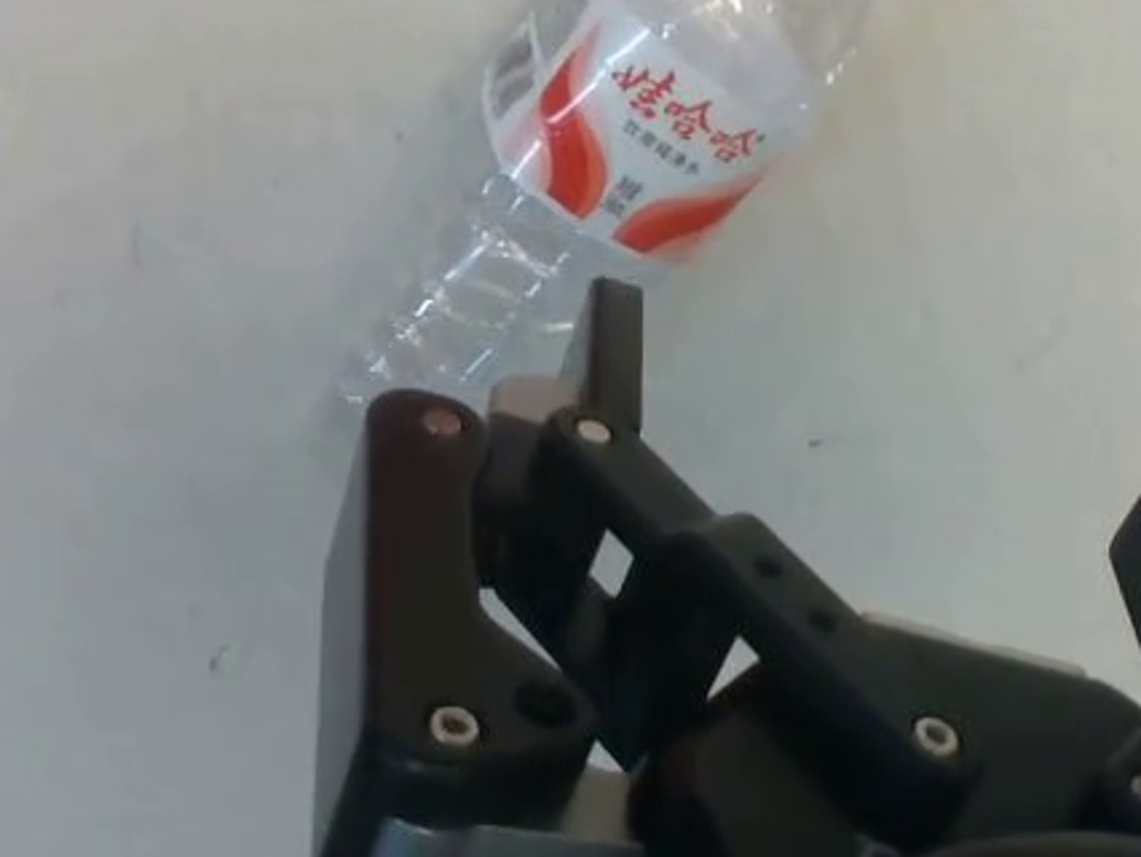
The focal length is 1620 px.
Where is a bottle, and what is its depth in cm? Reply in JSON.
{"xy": [652, 84], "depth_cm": 35.3}
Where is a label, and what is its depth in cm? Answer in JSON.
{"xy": [612, 129], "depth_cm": 36.0}
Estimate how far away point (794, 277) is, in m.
0.47
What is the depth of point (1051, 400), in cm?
51.1
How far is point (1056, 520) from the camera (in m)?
0.55
